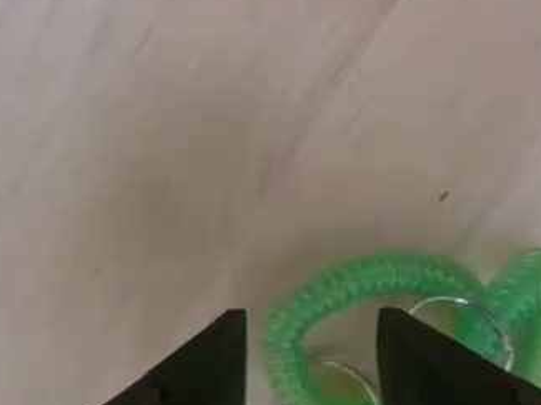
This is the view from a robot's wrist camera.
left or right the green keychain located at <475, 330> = right
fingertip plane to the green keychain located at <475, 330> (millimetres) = 8
